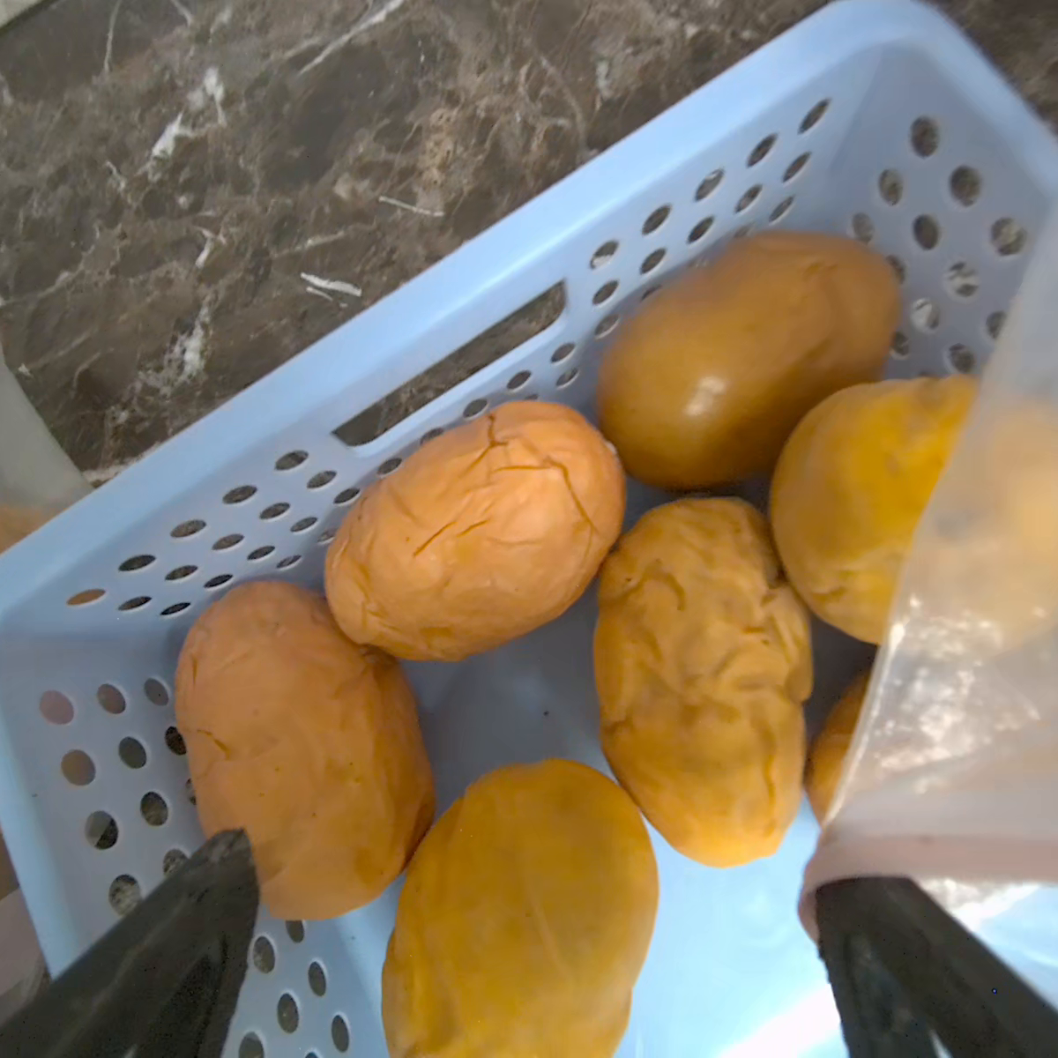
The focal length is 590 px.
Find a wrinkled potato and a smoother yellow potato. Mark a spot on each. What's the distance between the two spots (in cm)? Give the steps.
Wrinkled potato: pixel (704, 651), depth ≈ 14.0 cm
Smoother yellow potato: pixel (517, 953), depth ≈ 12.9 cm
Gap across the image ≈ 7.4 cm
Depth gap = 14.0 - 12.9 = 1.1 cm
Distance = √(gap across the image² + depth gap²) = √(7.4² + 1.1²) = 7.5 cm
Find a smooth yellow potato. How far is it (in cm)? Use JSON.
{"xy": [769, 328], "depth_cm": 14.2}
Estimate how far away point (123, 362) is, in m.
0.234
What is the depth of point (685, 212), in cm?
14.3
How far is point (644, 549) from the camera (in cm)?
15.3
